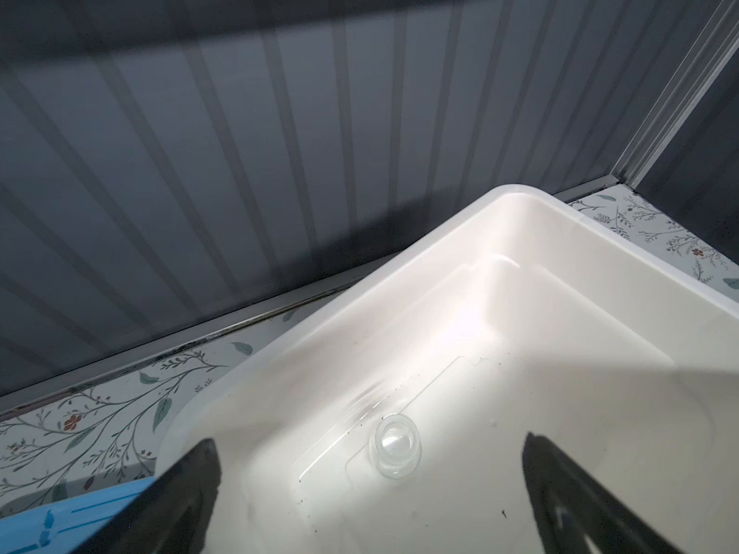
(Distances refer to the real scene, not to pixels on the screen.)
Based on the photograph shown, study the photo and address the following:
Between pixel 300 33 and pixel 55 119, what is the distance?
7.41 inches

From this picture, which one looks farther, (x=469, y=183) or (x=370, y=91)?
(x=469, y=183)

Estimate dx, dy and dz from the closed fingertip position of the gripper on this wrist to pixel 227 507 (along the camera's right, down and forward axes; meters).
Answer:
(-0.080, 0.071, 0.083)

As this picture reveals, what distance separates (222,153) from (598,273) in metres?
0.337

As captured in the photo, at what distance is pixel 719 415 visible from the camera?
8.49 inches

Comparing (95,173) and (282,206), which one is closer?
(95,173)

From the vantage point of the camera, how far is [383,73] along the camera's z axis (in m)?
0.295

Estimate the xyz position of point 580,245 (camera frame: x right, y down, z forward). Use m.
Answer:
(0.170, -0.024, 0.250)

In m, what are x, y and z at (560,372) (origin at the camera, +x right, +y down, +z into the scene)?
(0.202, 0.094, 0.328)

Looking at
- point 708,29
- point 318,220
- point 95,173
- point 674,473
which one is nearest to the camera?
point 674,473

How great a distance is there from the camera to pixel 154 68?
0.228m

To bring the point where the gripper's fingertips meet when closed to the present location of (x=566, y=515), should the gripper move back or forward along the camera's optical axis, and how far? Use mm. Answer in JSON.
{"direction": "back", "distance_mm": 18}

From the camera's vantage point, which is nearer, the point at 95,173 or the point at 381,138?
the point at 95,173

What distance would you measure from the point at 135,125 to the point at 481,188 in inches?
16.46

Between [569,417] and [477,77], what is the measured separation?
0.351 metres

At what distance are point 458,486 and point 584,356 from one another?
164 millimetres

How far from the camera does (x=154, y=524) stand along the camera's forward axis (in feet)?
0.221

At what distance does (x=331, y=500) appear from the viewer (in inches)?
11.26

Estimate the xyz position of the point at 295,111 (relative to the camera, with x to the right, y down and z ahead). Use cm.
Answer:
(-6.8, -14.3, 28.7)

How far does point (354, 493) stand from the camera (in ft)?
0.947

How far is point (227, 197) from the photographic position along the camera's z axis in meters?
0.319

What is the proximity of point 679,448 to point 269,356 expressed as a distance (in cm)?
31.2

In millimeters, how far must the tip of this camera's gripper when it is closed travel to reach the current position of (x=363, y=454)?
241

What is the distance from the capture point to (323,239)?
411 millimetres

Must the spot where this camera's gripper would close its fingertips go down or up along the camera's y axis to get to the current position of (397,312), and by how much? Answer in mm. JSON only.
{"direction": "up", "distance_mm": 24}

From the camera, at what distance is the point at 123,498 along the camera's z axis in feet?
0.939

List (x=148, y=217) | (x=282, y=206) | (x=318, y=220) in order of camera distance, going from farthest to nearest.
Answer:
(x=318, y=220)
(x=282, y=206)
(x=148, y=217)
